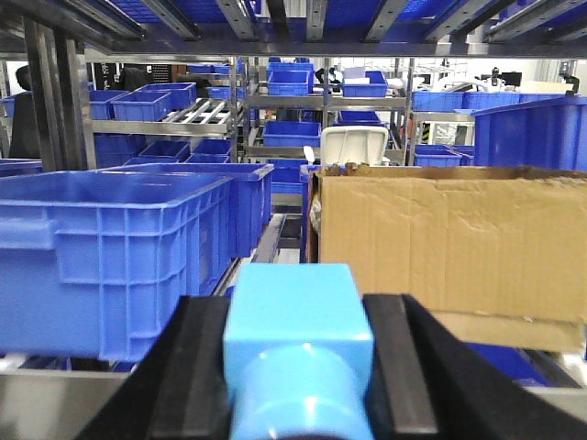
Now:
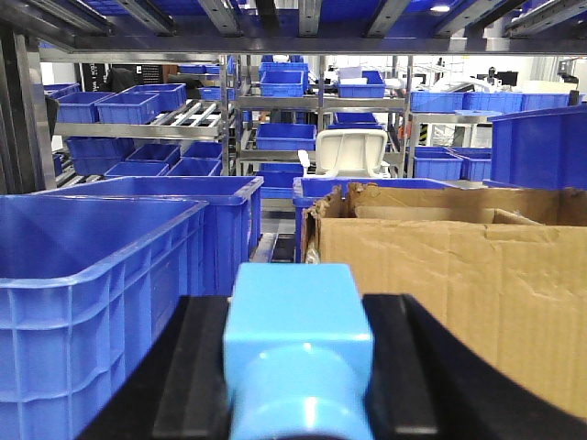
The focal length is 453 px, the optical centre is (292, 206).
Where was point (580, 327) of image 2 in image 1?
[507, 255]
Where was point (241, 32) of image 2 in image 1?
[256, 38]
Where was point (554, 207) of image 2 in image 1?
hidden
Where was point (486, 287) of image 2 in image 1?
[439, 225]
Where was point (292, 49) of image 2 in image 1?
[300, 53]
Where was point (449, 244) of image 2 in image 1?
[412, 193]
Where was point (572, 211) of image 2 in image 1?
hidden
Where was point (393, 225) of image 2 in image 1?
[373, 180]
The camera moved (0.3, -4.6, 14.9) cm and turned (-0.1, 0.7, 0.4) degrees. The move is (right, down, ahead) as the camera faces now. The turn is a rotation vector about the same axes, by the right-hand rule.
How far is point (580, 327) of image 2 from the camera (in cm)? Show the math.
Match in image 1: (507, 255)
Lens distortion: small
With the camera's turn undone = (507, 255) rotated by (0.1, -0.7, -0.4) degrees = (501, 252)
Shift in x = 501 - 580 = -79 px
Pixels from centre = 501 - 292 = 209 px
Depth = (focal length * move right - pixels from centre * move ahead) / shift = (453 * 0.3 - 209 * 14.9) / (-79) = (135.9 - 3114.1) / (-79) = -2978.2 / (-79) = 37.7 cm
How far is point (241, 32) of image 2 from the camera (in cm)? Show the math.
Match in image 1: (256, 38)
Lens distortion: small
With the camera's turn undone = (256, 38) rotated by (0.1, -0.7, -0.4) degrees = (249, 37)
Shift in x = 249 - 241 = 8 px, too small to triangulate
Depth by eye ~ 92.8 cm
